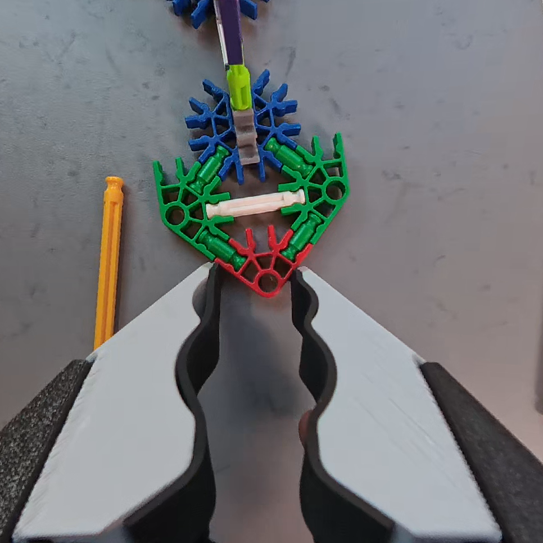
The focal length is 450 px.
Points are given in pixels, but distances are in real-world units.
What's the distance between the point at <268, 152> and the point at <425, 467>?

Roughly 11.1 cm.

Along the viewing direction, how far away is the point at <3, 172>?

15.7 cm.

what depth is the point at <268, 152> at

15.3 cm.

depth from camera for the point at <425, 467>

The camera is 7.0 cm from the point at <425, 467>.

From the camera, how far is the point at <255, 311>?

The camera is 15.5 cm from the point at <255, 311>.

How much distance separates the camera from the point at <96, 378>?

8.7 cm or so.

